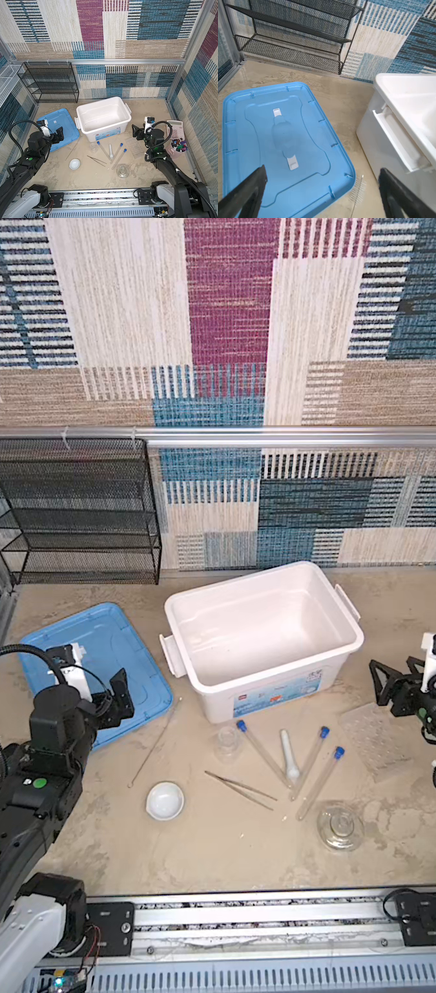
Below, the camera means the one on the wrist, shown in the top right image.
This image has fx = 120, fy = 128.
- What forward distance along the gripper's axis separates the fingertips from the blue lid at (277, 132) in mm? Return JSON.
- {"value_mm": 186}
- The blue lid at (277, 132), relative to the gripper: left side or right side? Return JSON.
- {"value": "left"}
